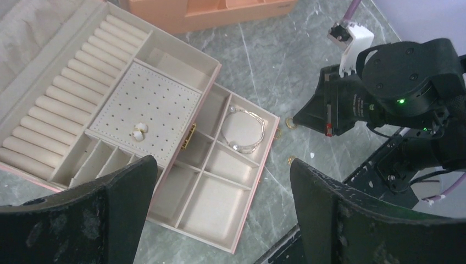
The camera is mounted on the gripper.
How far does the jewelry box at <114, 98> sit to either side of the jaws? Looks like 13.7 cm left.
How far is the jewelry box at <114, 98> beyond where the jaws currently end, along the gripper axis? Roughly 12.8 cm ahead of the tips.
